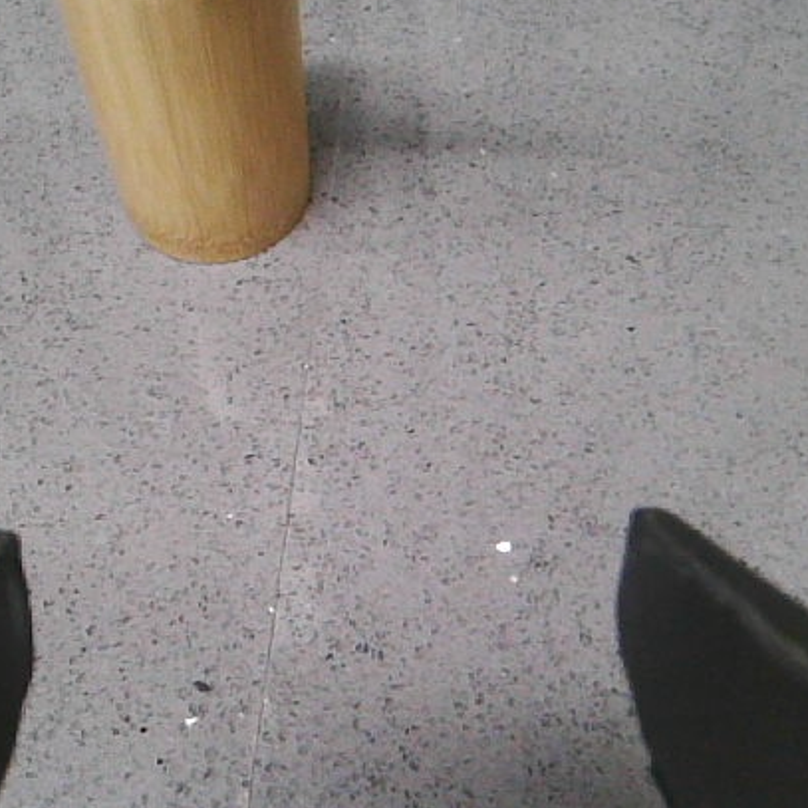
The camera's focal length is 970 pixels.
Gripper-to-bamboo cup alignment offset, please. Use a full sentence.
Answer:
The gripper is lined up with the bamboo cup once it moves 4.3 centimetres left and 3.6 centimetres up.
